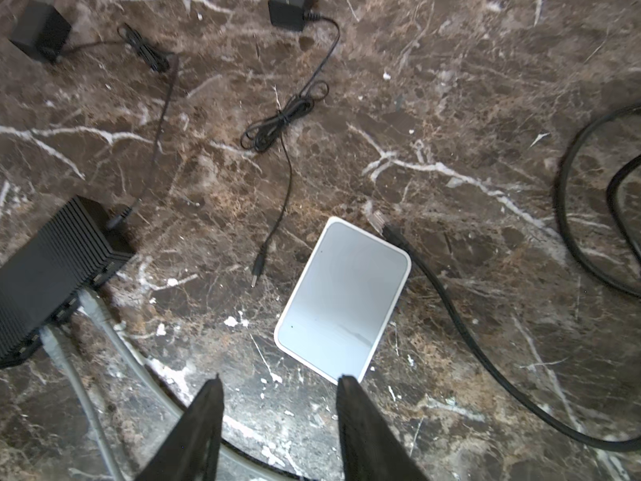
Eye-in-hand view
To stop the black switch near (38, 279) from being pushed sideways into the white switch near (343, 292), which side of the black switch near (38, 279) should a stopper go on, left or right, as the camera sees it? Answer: Right
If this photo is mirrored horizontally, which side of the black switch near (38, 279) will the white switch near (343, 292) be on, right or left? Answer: Left
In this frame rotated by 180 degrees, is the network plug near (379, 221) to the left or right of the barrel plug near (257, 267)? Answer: Left
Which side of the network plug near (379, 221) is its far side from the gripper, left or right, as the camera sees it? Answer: Right
